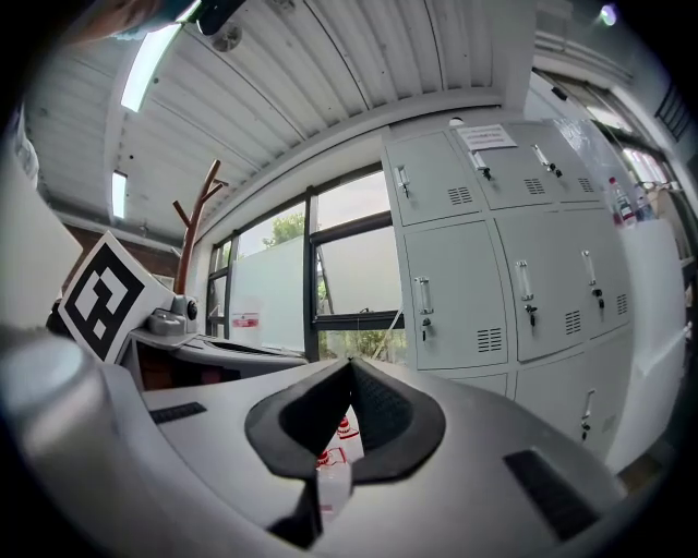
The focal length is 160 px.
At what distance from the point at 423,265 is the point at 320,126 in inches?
69.90

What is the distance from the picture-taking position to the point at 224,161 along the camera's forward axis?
1.429m

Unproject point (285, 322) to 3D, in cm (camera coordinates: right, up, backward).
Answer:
(-69.9, -47.5, -165.0)

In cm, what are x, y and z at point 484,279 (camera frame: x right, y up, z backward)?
(37.2, -0.6, -38.5)

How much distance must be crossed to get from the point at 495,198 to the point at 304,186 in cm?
186.1

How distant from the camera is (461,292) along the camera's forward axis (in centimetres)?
40.9

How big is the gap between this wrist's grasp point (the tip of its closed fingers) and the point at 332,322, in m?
1.294

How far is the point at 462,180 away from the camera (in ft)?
1.471

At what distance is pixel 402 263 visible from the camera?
497 mm

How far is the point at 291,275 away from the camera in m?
1.708

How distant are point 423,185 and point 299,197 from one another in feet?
5.738

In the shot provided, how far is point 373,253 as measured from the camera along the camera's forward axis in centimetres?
138.7

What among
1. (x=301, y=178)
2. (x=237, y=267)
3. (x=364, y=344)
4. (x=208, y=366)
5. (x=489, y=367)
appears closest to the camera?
(x=208, y=366)

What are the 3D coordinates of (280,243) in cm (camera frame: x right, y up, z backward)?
(-85.5, 41.3, -189.8)

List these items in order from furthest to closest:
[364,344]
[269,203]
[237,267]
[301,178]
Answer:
1. [237,267]
2. [269,203]
3. [301,178]
4. [364,344]

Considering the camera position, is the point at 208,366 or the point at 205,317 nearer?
the point at 208,366

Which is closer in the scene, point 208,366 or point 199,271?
point 208,366

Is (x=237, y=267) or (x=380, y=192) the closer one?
(x=380, y=192)

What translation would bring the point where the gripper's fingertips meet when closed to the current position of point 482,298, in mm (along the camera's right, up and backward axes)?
(367, -4, -274)

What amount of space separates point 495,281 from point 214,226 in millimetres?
3513

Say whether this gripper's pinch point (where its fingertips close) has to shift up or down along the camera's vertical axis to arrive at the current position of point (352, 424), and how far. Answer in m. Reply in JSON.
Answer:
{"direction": "down", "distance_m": 0.822}

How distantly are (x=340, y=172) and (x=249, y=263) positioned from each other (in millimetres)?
1713

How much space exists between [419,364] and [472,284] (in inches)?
10.67

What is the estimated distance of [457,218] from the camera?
1.455 ft

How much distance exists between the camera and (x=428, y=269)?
0.461 m

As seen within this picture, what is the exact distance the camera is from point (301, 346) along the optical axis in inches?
59.48

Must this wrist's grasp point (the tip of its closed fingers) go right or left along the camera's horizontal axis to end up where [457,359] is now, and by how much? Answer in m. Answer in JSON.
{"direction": "right", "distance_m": 0.299}
